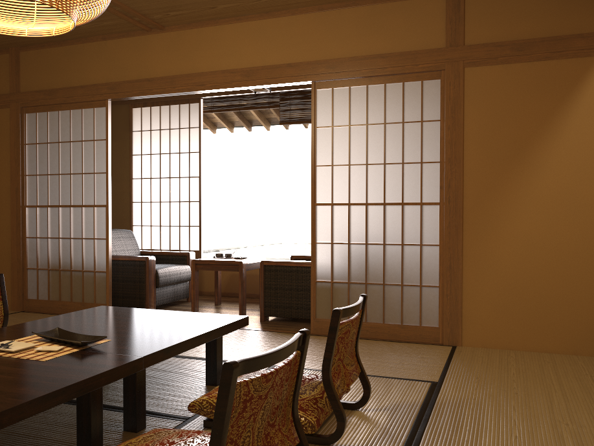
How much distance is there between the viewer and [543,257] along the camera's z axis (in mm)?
3852

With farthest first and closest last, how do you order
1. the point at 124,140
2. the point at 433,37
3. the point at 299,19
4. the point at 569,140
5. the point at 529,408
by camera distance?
the point at 124,140, the point at 299,19, the point at 433,37, the point at 569,140, the point at 529,408

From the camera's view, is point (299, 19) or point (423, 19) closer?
point (423, 19)

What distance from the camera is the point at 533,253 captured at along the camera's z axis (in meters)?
3.87

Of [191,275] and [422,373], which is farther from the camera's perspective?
[191,275]

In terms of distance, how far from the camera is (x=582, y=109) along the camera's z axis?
3767mm

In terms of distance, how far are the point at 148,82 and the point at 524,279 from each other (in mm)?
3353

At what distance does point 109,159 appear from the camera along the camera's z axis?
16.6ft

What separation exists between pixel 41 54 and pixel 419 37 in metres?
3.45

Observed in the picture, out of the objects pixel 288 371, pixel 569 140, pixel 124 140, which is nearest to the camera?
pixel 288 371

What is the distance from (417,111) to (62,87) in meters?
4.39

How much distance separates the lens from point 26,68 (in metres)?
5.34

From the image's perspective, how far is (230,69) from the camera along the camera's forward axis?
4.60m

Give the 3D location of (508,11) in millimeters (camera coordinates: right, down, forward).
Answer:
(1426, -1424, 3914)

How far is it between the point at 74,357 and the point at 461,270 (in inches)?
107

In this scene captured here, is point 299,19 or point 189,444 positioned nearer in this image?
point 189,444

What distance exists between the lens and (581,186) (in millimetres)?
3773

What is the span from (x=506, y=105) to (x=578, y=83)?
1.47 feet

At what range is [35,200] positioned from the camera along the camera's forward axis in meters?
8.81

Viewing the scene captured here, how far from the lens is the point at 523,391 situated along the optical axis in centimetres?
300

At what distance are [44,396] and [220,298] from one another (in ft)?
13.6

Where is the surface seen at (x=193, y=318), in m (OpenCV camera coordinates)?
(-0.56, 0.51, 3.08)

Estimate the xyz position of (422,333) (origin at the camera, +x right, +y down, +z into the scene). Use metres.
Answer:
(0.90, 0.79, 4.14)
